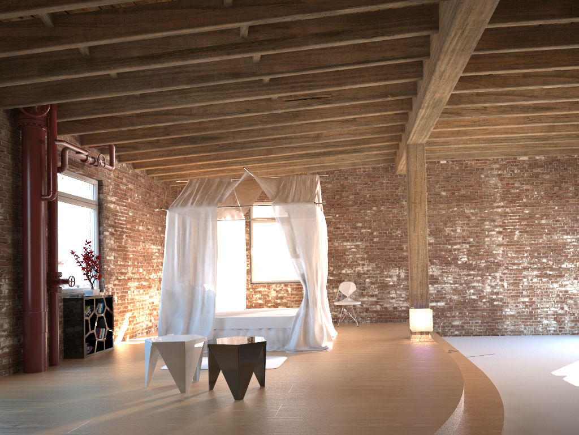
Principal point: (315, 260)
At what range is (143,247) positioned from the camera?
9574mm

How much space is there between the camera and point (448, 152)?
32.4ft

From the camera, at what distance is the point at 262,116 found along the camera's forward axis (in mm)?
7245

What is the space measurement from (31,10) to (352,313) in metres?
8.02

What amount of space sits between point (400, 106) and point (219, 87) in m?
2.56

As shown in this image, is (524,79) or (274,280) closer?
(524,79)

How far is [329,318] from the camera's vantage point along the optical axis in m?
8.55

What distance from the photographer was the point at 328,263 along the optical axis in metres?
10.7

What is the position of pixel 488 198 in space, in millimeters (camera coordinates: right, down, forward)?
(3641, -1298, 10423)

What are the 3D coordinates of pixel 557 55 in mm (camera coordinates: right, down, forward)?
(2792, -2367, 5754)

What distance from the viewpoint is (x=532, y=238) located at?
33.9 ft

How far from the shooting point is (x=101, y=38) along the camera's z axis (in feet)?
14.4

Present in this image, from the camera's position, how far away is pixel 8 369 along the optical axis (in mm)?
5832

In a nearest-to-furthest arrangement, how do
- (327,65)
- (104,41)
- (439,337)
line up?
(104,41), (327,65), (439,337)

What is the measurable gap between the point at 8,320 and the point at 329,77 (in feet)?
15.6

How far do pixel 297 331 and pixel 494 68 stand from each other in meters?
4.17

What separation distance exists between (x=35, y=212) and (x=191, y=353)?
2.86m

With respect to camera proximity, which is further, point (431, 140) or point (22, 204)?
point (431, 140)

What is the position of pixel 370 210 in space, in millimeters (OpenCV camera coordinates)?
(1196, -1059, 10639)

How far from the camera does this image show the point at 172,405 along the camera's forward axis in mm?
4284

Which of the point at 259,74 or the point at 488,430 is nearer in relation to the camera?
the point at 488,430

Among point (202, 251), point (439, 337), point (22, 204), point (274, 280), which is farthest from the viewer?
point (274, 280)

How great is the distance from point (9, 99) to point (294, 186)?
384 centimetres
